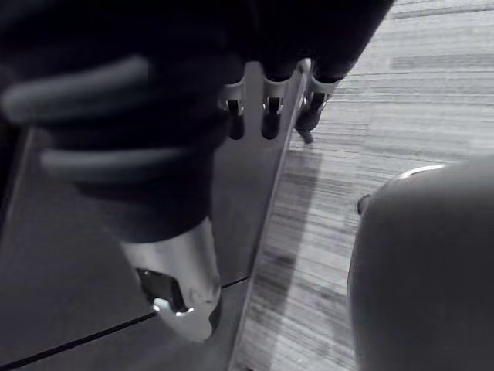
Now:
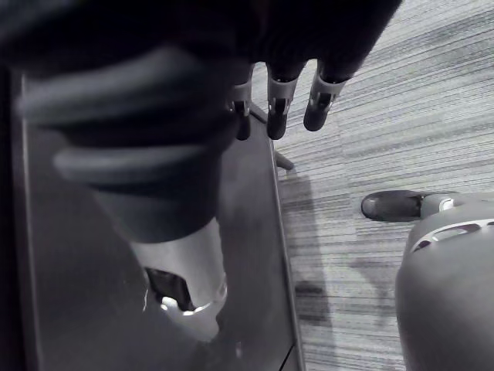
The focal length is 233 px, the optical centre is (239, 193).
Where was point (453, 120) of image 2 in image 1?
[481, 146]
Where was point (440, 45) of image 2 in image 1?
out of view
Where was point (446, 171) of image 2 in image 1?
hidden
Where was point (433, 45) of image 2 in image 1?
[492, 69]
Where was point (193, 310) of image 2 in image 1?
on the gripper
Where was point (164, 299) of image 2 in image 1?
on the gripper
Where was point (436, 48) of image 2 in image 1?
out of view
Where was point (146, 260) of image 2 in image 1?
on the gripper
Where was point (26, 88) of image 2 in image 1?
on the gripper
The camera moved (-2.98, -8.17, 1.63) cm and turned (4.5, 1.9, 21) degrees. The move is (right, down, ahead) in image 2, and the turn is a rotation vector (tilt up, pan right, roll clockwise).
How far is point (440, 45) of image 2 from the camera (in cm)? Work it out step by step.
Same point in image 1: out of view, so can't triangulate
Estimated depth ≈ 55.1 cm
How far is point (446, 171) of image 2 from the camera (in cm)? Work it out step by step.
Same point in image 1: hidden, so can't triangulate
Estimated depth ≈ 53.0 cm
